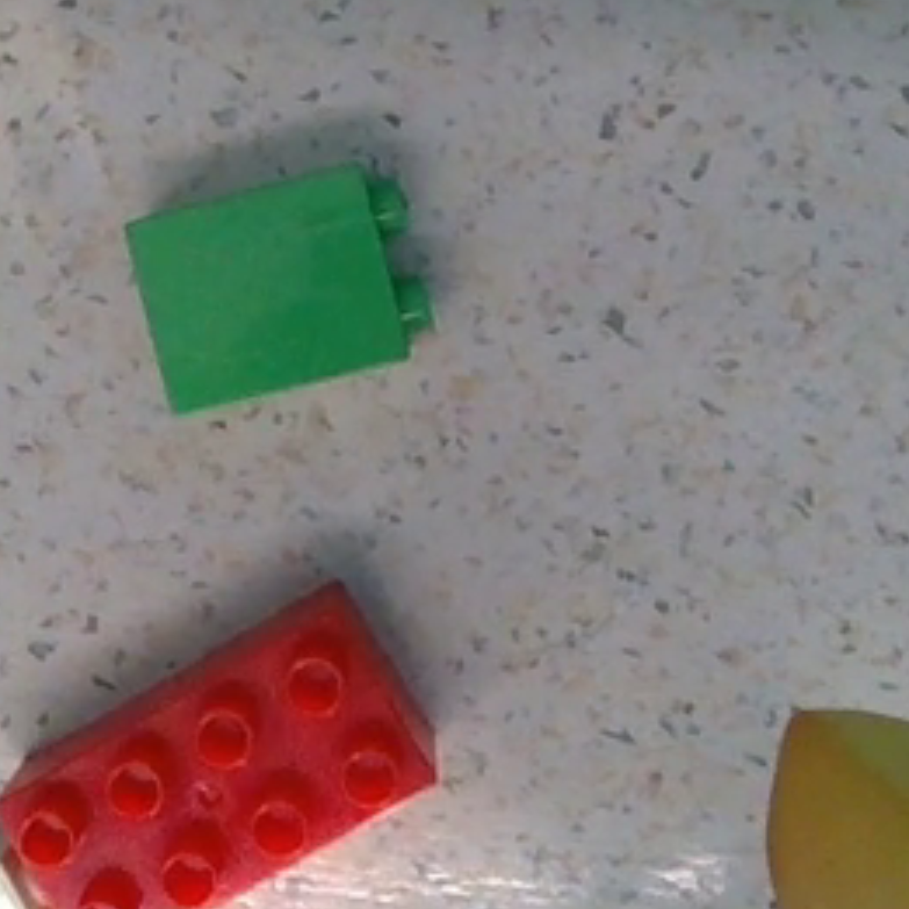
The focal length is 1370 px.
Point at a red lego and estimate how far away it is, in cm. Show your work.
Pixel: (283, 736)
Edges: (32, 889), (395, 675)
Size in the image = √((395 - 32)² + (889 - 675)²) = 421 px
Actual size ≈ 6.6 cm
Distance = focal length · actual size / size in the image = 1370 · 6.6 / 421 = 21.5 cm
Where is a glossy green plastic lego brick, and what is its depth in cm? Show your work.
Pixel: (269, 290)
Edges: (149, 318), (386, 260)
Size in the image = √((386 - 149)² + (318 - 260)²) = 244 px
Actual size ≈ 3.8 cm
Distance = focal length · actual size / size in the image = 1370 · 3.8 / 244 = 21.3 cm
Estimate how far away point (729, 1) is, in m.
0.219
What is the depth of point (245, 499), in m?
0.227
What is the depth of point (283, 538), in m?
0.227
